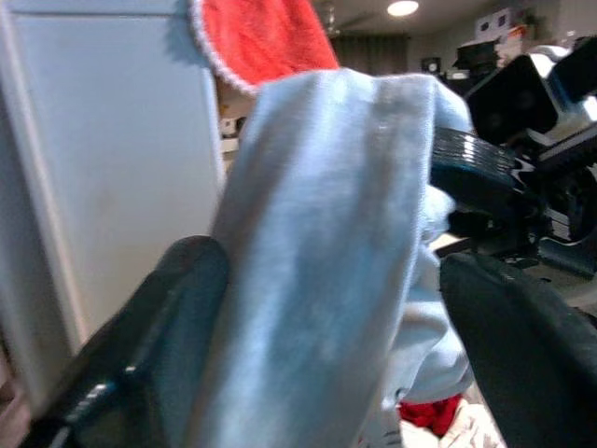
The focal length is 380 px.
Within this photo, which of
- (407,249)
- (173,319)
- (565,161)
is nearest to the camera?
(173,319)

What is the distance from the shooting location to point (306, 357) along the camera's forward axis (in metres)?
0.097

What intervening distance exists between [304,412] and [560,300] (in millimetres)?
64

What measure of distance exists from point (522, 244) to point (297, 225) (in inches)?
3.20

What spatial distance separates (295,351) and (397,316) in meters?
0.027

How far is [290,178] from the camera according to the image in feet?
0.326

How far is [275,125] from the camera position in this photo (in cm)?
11.0

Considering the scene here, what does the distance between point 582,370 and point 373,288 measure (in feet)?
0.144

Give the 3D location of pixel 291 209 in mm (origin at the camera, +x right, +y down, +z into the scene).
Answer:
(-3, -3, 98)

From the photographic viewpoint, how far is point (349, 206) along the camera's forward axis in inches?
3.87

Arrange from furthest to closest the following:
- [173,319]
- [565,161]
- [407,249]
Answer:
[565,161]
[407,249]
[173,319]

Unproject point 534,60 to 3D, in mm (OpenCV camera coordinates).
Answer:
(92, -64, 149)

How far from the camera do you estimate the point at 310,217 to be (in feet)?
0.325

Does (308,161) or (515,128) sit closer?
(308,161)

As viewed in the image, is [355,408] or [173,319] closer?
[173,319]

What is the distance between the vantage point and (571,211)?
0.132 metres

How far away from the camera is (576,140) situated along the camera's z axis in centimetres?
12.9

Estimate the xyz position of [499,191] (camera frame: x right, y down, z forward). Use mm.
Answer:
(61, -10, 117)

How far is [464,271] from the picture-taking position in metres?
0.088

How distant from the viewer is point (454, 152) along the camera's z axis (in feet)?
0.373

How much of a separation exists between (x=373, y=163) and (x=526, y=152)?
0.233 feet

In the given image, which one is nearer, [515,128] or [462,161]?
[462,161]

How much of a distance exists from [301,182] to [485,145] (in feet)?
0.203
